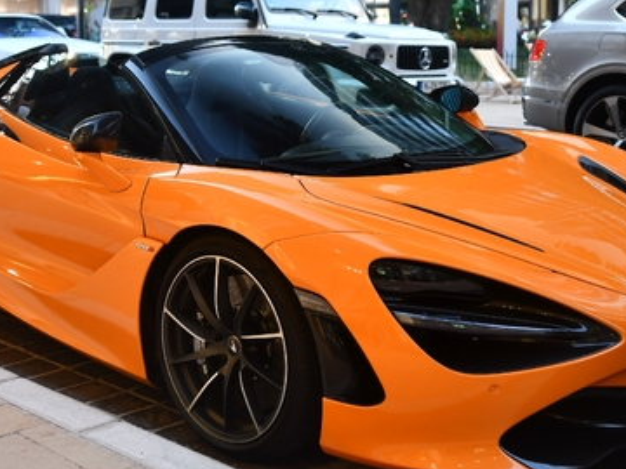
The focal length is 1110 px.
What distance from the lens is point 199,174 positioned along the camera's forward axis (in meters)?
3.62

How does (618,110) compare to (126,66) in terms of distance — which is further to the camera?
(618,110)

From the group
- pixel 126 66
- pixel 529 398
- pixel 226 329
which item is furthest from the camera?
pixel 126 66

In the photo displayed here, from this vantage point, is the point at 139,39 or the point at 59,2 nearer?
the point at 139,39

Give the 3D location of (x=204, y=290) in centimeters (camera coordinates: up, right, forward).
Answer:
(-18, -34, 346)

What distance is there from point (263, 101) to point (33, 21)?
14.0 meters

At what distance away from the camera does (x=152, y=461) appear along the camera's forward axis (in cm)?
337

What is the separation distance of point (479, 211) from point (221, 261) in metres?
0.80

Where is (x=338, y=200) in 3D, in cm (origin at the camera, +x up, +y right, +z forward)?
(10, 8, 331)

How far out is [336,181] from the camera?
11.4ft

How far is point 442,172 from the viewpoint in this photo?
3.70 meters

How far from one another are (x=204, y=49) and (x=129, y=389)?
1.32 metres

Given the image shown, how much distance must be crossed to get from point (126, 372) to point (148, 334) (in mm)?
208

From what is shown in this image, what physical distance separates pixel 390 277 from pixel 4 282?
1.92 m

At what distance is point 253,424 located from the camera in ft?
11.1

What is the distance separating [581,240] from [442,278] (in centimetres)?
57

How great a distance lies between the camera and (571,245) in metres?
3.25

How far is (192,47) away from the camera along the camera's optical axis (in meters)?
4.25

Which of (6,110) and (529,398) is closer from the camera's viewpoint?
(529,398)

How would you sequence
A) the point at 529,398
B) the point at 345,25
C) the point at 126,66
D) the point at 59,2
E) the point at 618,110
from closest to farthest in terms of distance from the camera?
1. the point at 529,398
2. the point at 126,66
3. the point at 618,110
4. the point at 345,25
5. the point at 59,2

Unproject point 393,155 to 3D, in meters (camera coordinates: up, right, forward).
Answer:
(0.27, 0.28, 3.80)

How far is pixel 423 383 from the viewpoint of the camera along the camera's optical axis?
2935mm

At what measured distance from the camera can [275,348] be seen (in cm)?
327
